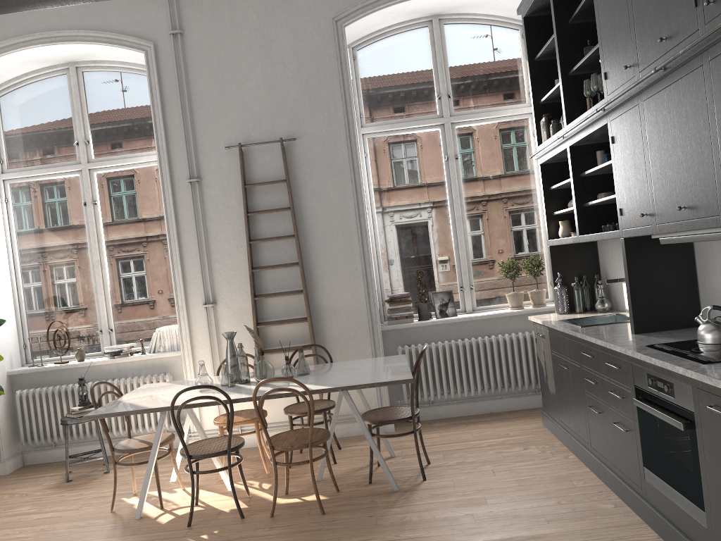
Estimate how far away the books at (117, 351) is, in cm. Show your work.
Opposite edges: (104, 351), (131, 349)
Real size ≈ 26.8 cm
Size in the image = √((131 - 104)² + (351 - 349)²) = 27 px
Focal length ≈ 620 px
Depth = focal length × real size / size in the image = 620 × 26.8 / 27 = 615.4 cm
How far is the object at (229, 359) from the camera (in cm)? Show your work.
Opposite edges: (228, 331), (232, 385)
Real size ≈ 42.0 cm
Size in the image = √((232 - 228)² + (385 - 331)²) = 54 px
Depth = focal length × real size / size in the image = 620 × 42.0 / 54 = 482.2 cm
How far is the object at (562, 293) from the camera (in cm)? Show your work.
Opposite edges: (558, 272), (565, 314)
Real size ≈ 35.8 cm
Size in the image = √((565 - 558)² + (314 - 272)²) = 43 px
Depth = focal length × real size / size in the image = 620 × 35.8 / 43 = 516.2 cm
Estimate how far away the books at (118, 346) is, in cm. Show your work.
Opposite edges: (104, 348), (135, 345)
Real size ≈ 31.3 cm
Size in the image = √((135 - 104)² + (348 - 345)²) = 31 px
Depth = focal length × real size / size in the image = 620 × 31.3 / 31 = 626.0 cm
